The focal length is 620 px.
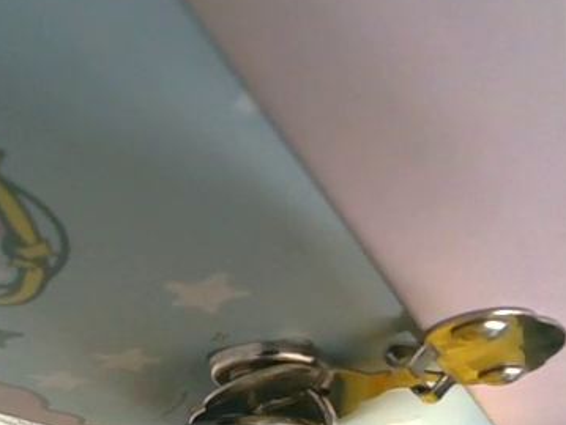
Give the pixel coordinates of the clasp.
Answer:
(472,347)

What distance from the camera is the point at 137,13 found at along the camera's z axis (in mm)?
35

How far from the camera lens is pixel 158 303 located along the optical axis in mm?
61

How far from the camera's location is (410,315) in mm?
62

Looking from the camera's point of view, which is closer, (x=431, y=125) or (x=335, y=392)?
(x=431, y=125)

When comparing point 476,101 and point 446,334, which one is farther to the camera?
point 446,334

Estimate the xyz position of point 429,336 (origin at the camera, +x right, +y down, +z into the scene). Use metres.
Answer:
(0.015, 0.012, 0.062)

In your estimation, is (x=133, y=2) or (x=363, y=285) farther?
(x=363, y=285)

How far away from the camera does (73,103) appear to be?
0.040 metres

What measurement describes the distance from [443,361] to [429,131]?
0.034 metres

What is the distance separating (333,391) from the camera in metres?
0.078

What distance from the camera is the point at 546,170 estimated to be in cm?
4.5

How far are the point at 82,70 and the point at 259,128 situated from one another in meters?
0.012

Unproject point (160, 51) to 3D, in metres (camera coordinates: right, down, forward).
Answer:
(-0.007, -0.010, 0.037)

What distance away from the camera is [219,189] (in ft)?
0.154

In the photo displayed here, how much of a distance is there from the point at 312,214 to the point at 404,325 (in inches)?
0.83

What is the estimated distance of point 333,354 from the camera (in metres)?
0.071
